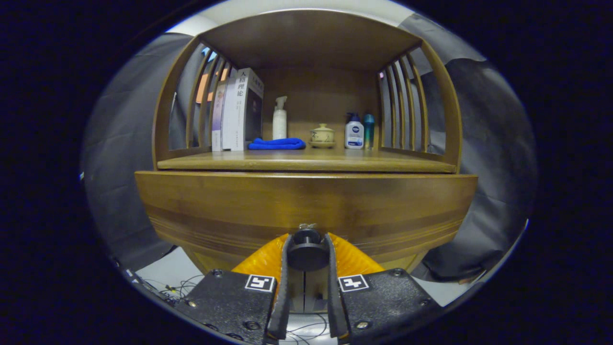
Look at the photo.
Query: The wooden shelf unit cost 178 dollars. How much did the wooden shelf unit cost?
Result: The wooden shelf unit cost 178 dollars.
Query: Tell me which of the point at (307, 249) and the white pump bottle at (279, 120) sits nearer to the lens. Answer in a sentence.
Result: Pretty sure it's the point at (307, 249).
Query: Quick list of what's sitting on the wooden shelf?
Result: Books or boxes, bottles, blue cloth, lidded pot
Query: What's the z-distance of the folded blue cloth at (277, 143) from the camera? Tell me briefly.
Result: Close to 37.9 centimeters.
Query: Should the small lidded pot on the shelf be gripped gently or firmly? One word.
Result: Gently
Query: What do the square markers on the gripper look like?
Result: They are black and white, like printed fiducial tags.
